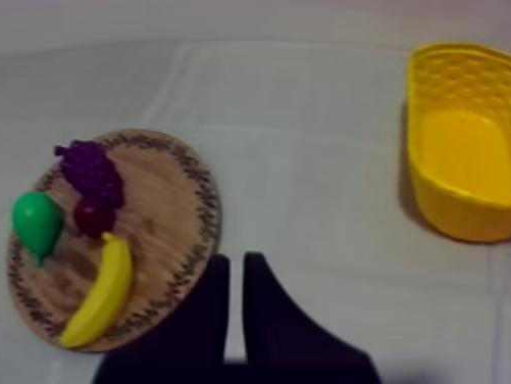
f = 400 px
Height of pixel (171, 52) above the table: 0 mm
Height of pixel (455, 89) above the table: 37 mm
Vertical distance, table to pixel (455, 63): 75 mm
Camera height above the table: 385 mm
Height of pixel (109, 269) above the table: 41 mm
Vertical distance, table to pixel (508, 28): 59 mm
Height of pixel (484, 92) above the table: 40 mm
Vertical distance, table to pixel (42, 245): 21 mm
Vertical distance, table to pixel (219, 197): 0 mm
